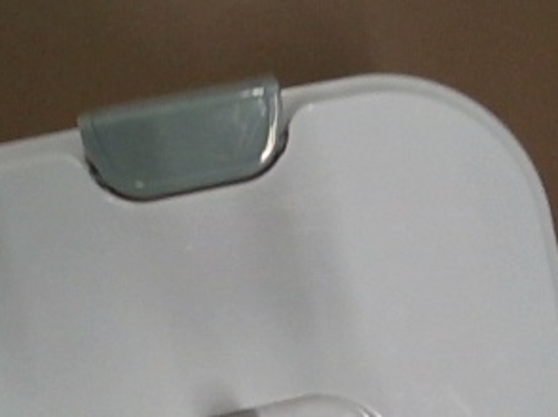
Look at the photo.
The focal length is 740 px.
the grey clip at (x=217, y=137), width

Probably around 2.9 cm.

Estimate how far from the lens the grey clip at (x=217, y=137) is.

22.8 cm from the camera.

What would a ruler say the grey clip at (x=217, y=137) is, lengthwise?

It's 6.1 cm long.

